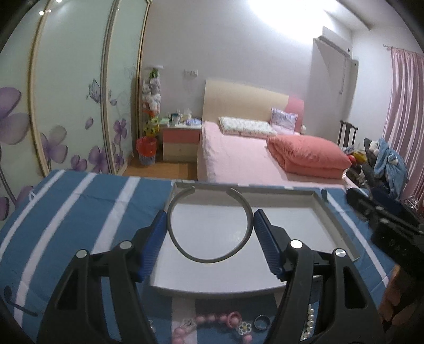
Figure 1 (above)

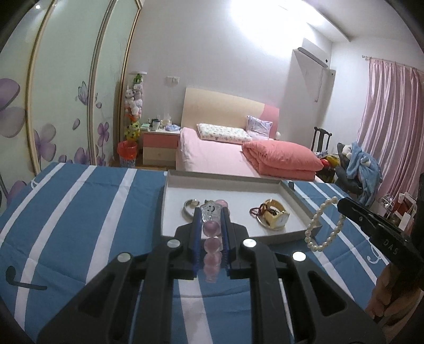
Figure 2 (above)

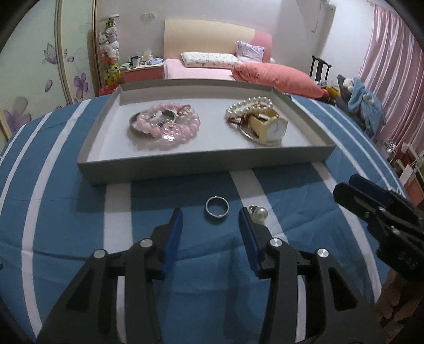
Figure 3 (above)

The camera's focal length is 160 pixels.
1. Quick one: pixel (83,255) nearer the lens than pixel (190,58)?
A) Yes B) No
A
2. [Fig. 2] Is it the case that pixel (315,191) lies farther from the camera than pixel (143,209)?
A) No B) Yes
B
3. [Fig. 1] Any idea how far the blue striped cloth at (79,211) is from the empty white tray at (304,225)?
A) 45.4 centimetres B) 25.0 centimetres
A
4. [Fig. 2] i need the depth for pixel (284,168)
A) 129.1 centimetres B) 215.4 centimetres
A
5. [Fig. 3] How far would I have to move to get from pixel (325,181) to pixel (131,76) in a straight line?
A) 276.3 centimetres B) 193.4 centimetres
B
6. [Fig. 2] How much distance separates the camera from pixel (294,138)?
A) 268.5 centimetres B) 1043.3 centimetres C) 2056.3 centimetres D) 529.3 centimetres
A
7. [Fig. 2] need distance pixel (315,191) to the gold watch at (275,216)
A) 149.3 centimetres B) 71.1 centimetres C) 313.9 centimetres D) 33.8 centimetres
D
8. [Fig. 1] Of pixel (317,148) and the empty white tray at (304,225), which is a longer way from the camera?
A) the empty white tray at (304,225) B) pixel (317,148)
B
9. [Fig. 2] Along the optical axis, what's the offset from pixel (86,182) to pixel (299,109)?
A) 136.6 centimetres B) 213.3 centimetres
B
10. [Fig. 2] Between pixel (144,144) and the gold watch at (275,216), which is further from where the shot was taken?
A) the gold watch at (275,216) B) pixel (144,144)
B
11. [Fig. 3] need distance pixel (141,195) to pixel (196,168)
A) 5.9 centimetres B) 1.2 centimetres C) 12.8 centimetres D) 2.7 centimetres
A
